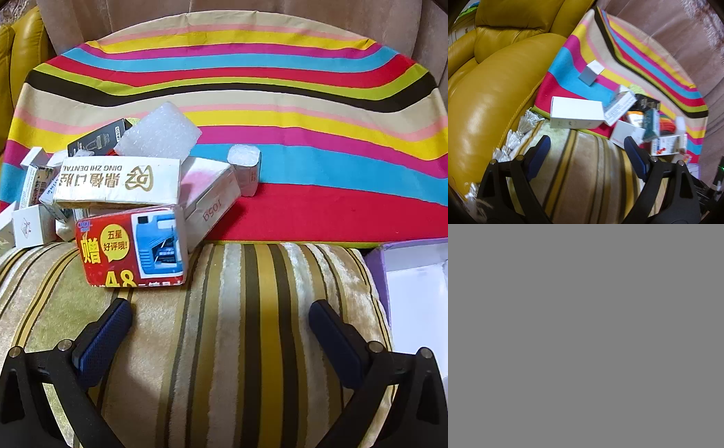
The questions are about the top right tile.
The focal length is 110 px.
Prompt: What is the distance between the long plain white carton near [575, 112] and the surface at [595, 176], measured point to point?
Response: Approximately 9.0 cm.

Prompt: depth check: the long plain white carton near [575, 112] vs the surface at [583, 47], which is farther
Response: Farther: the surface at [583, 47]

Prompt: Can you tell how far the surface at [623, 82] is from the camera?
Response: Approximately 31.0 cm.

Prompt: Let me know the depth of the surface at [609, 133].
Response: About 19.7 cm.

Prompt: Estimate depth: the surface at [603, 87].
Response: I'd say 26.1 cm.

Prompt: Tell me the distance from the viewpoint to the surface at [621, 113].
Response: It's roughly 17.9 cm from the lens.

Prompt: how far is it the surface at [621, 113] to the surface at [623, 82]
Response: It's about 16.7 cm.

